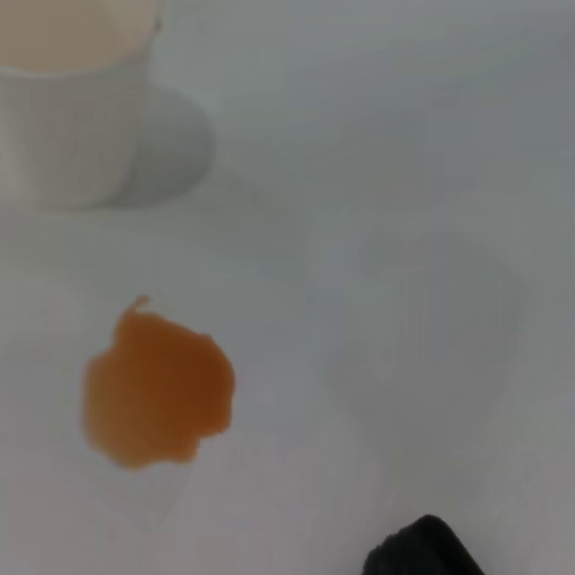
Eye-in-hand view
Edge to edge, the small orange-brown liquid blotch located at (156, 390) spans 0.05 metres.
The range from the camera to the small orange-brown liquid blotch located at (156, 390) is 0.29 metres.
